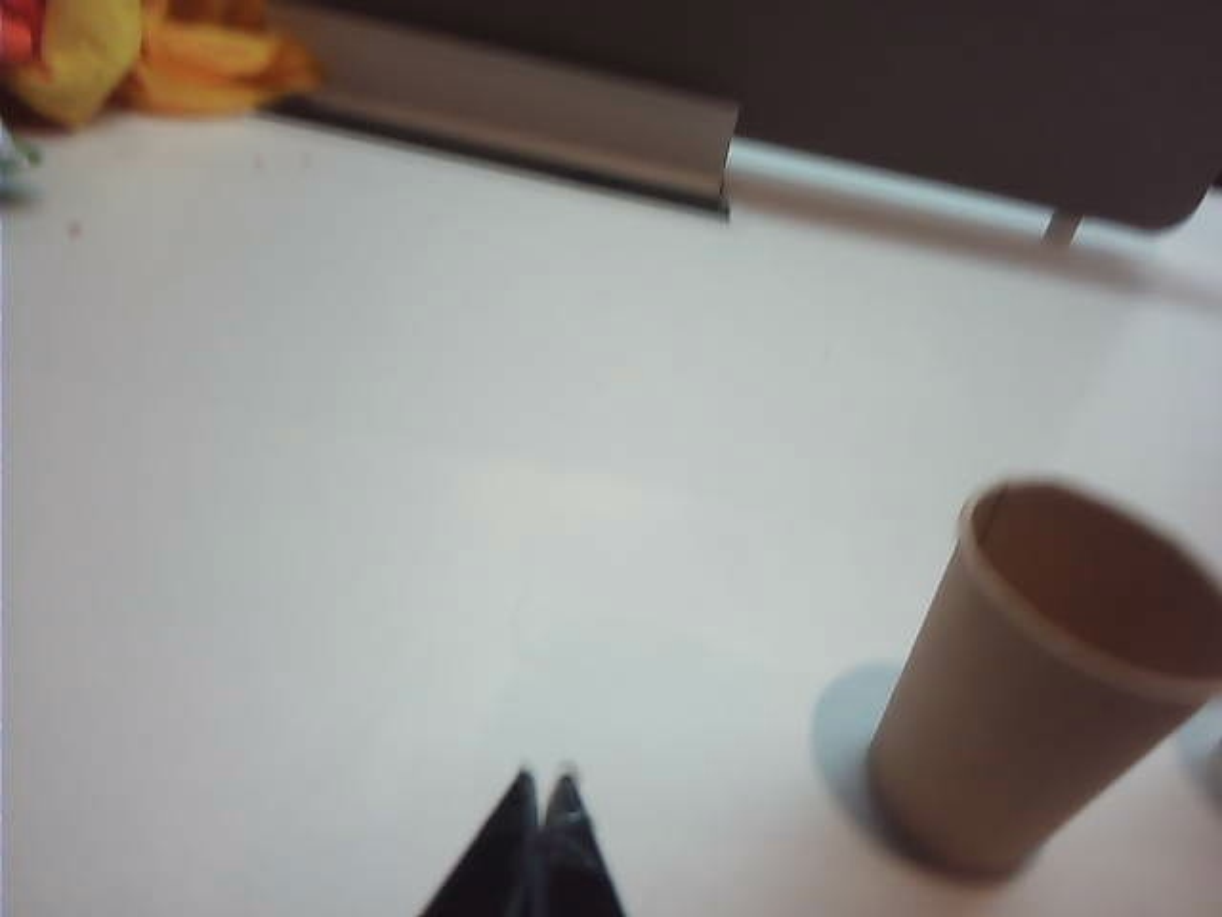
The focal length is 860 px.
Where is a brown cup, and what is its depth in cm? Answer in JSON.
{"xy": [1039, 677], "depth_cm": 20.2}
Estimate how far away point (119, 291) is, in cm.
39.8
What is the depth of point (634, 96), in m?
0.68
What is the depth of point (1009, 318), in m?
0.60
